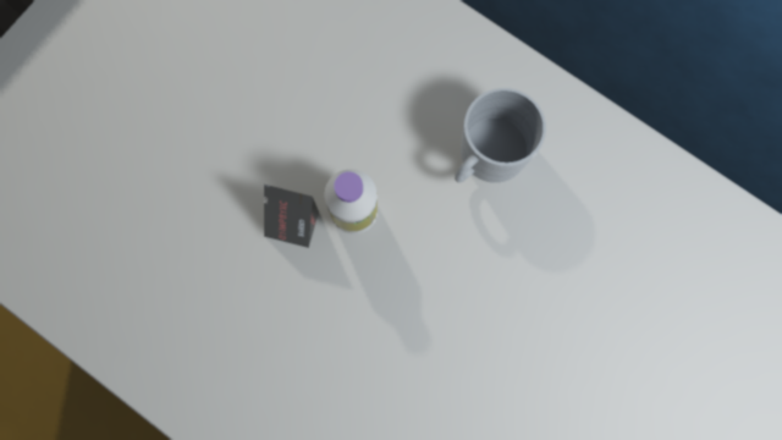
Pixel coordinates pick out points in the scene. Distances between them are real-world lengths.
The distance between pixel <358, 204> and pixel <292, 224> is 104mm.
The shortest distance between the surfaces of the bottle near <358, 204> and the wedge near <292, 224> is 13mm.
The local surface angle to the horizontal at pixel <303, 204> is 60 degrees.
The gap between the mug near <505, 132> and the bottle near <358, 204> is 91mm.
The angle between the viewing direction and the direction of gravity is 12 degrees.
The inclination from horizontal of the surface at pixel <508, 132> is 1 degree.
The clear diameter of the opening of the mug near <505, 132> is 83mm.
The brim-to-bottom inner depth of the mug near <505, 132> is 82mm.
